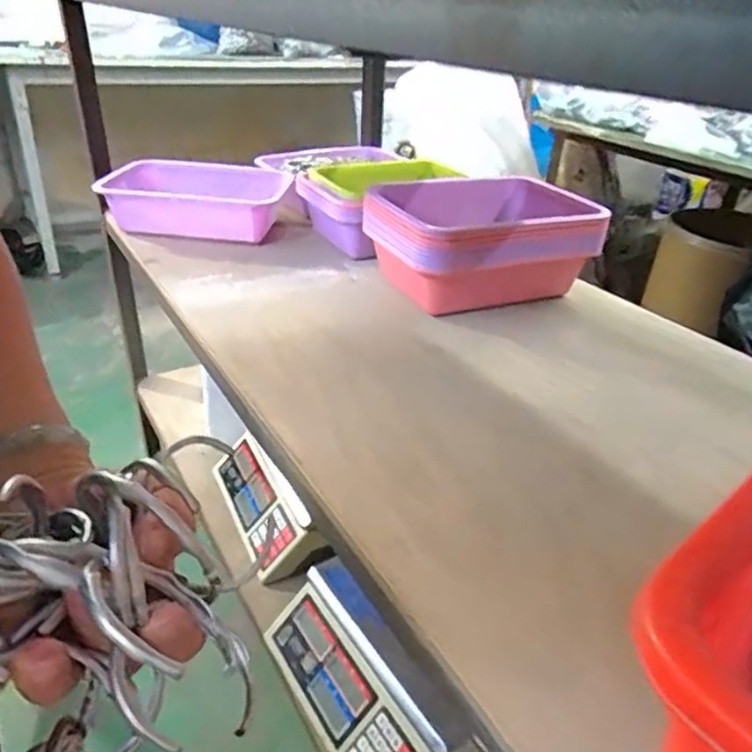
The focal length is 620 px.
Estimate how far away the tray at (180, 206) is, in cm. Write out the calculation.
Opposite edges: (92, 190), (279, 208)
Real span ≈ 33.0 cm
Span in pixels = √((279 - 92)² + (208 - 190)²) = 188 px
Depth = focal length × real span / span in pixels = 620 × 33.0 / 188 = 108.8 cm
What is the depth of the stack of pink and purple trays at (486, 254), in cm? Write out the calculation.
Opposite edges: (366, 233), (610, 211)
Real span ≈ 35.3 cm
Span in pixels = √((610 - 366)² + (233 - 211)²) = 245 px
Depth = focal length × real span / span in pixels = 620 × 35.3 / 245 = 89.3 cm
